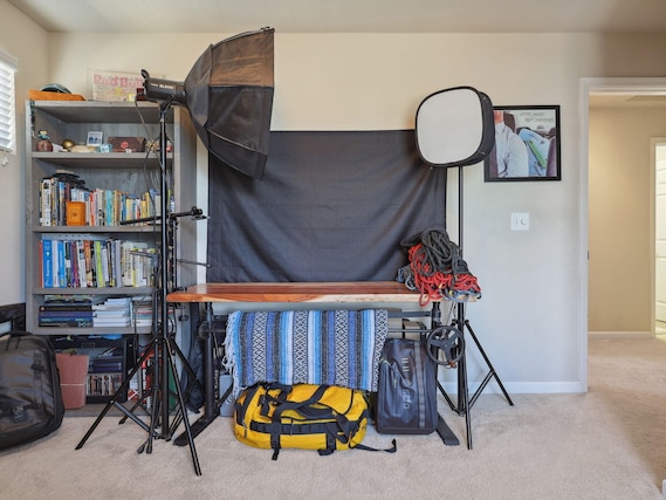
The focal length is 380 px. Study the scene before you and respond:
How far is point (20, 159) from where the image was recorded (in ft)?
7.60

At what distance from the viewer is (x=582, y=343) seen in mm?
2575

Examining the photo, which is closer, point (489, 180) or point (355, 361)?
point (355, 361)

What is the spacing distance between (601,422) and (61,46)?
4.02 meters

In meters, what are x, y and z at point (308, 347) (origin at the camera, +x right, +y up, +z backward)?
(-0.13, -0.51, -2.02)

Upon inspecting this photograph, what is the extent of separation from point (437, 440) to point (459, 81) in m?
2.18

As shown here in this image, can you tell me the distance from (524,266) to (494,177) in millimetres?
630

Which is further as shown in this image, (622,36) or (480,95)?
(622,36)

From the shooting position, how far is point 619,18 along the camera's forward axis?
2.38 meters

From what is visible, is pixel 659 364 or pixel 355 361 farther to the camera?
pixel 659 364

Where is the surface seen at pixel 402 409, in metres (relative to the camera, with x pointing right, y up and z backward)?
(0.36, -0.83, -2.00)

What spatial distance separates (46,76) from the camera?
2.50 meters

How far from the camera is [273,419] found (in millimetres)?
1868

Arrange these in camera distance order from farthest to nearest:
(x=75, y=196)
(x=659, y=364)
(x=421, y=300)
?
(x=659, y=364) → (x=75, y=196) → (x=421, y=300)

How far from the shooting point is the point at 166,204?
1.87 meters

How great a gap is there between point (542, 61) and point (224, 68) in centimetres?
208

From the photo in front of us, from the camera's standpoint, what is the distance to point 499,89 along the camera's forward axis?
2539mm

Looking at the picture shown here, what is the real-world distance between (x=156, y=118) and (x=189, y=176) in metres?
0.41

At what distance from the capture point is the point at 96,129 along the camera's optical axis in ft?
8.24

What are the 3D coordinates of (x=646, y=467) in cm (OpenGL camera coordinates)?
(141, -97, -172)

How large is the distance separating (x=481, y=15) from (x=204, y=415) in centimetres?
288

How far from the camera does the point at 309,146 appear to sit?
98.6 inches

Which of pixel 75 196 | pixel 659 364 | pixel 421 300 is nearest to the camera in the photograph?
pixel 421 300
